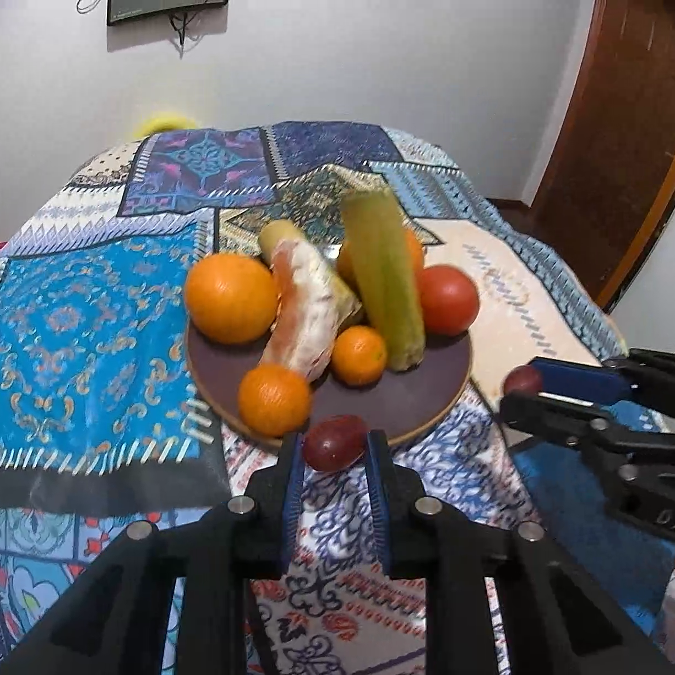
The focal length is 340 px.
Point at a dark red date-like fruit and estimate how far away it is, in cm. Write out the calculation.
Position in the image: (334, 443)
Edges: (335, 417), (335, 471)
Size in the image = 471 − 417 = 54 px
True size ≈ 2.1 cm
Distance from the camera = focal length × true size / size in the image = 340 × 2.1 / 54 = 13.2 cm
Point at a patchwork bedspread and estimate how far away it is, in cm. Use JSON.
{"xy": [55, 418], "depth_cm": 16.1}
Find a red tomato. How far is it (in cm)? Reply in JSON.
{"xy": [447, 292], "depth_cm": 21.0}
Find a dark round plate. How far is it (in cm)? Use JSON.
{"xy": [404, 403], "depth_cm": 20.1}
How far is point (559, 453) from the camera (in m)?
0.199
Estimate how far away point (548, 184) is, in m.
1.626
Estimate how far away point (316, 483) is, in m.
0.174
